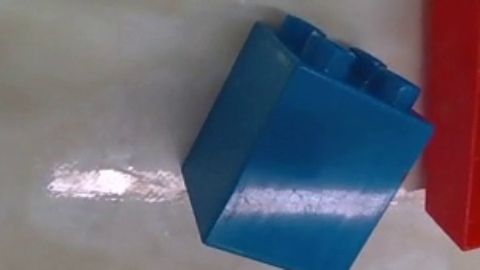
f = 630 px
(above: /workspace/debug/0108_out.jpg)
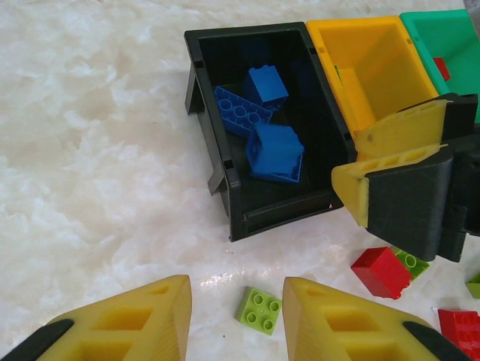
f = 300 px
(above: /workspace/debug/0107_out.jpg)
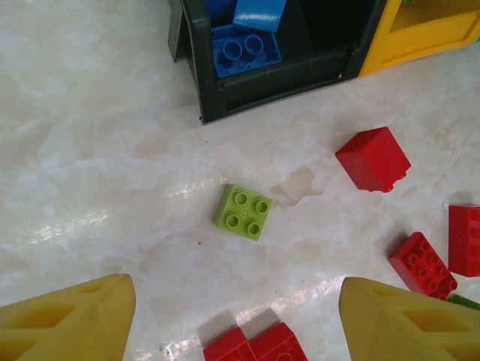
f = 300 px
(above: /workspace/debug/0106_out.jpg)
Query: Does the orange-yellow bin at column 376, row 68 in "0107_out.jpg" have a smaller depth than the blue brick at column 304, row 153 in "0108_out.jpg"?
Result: Nope
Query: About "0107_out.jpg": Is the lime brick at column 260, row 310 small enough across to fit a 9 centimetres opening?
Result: Yep
